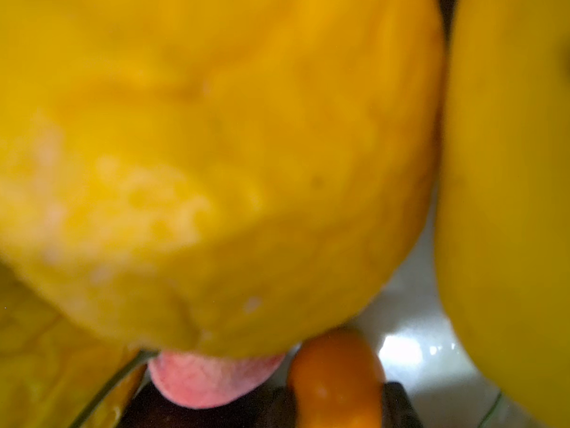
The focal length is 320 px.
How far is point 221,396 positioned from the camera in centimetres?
8.1

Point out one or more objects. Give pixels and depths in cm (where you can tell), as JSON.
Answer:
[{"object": "ridged yellow fruit", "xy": [161, 136]}, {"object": "small orange fruit", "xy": [336, 391], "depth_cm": 8.7}]

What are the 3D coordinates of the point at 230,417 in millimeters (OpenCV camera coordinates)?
(-15, 55, 95)

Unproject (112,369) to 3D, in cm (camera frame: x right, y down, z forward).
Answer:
(-3.9, 3.4, 8.2)

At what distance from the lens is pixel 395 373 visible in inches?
4.24

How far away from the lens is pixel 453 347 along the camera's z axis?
100 millimetres

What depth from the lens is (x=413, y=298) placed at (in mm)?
99

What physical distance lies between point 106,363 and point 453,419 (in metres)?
0.112

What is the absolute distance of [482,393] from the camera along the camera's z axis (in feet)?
0.334

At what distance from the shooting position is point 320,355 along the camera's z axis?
0.093 m

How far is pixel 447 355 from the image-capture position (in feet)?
0.332

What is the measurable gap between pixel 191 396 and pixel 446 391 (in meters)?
0.085

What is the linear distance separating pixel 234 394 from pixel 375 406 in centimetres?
3.9

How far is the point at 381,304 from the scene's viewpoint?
102 mm
